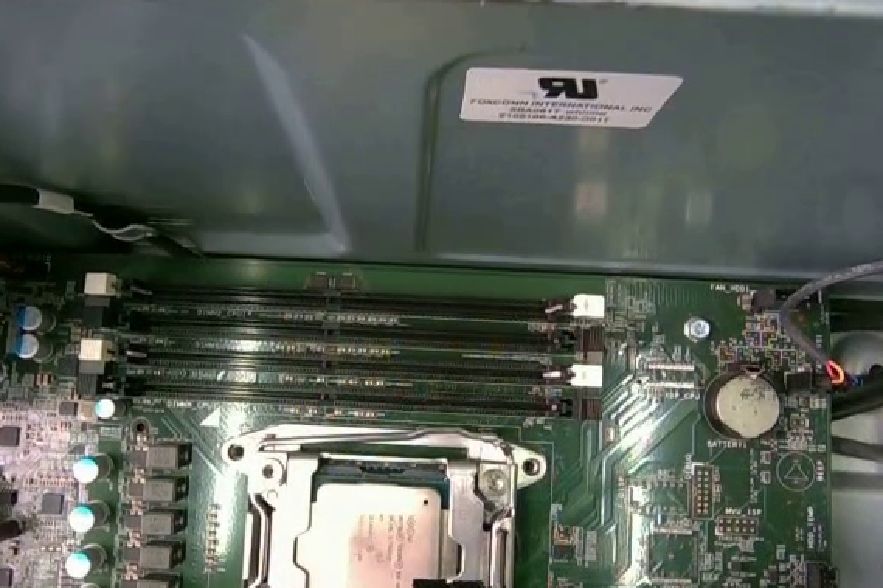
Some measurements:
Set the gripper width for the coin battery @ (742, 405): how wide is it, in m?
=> 0.023 m
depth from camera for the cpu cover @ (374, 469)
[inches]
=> 7.6 in
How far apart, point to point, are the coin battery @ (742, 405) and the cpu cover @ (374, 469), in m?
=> 0.117 m
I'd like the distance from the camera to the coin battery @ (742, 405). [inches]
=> 7.5 in
